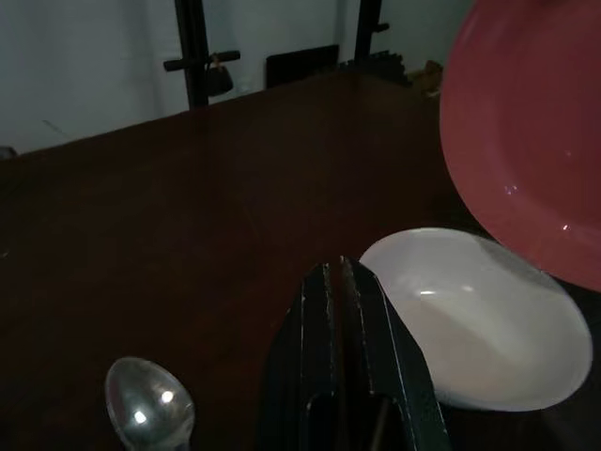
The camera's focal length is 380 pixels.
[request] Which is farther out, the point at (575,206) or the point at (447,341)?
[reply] The point at (447,341)
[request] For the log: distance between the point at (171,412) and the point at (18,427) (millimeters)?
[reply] About 91 millimeters
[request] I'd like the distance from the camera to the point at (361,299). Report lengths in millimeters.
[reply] About 82 millimeters
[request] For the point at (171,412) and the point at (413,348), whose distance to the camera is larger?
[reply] The point at (171,412)
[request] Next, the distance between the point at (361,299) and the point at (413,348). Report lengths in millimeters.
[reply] About 15 millimeters
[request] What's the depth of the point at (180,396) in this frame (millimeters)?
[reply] About 233 millimeters
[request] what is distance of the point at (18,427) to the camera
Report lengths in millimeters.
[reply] About 226 millimeters
